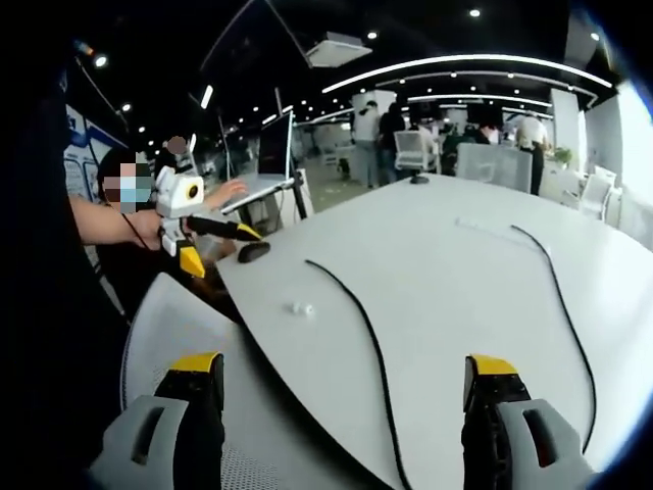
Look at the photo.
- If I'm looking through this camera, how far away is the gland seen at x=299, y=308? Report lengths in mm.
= 372
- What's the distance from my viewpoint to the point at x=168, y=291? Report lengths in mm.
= 260
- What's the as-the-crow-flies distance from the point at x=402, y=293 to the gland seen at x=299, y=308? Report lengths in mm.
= 185
